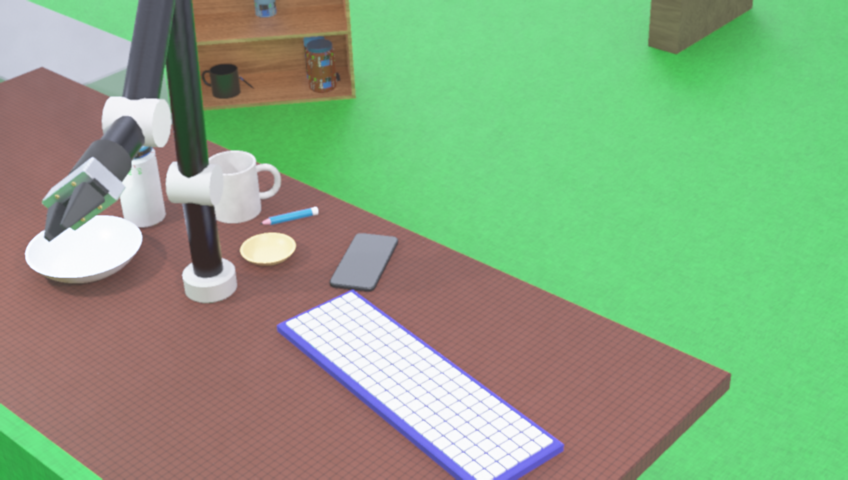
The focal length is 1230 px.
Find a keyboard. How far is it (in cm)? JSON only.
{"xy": [420, 391], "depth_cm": 157.0}
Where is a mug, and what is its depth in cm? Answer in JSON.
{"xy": [241, 186], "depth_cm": 193.7}
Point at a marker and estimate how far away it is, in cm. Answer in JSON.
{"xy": [291, 216], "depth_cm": 196.0}
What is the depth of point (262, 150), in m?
3.62
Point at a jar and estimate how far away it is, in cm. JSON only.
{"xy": [143, 191], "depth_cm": 192.3}
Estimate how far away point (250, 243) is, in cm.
188.8
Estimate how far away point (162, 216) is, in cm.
197.0
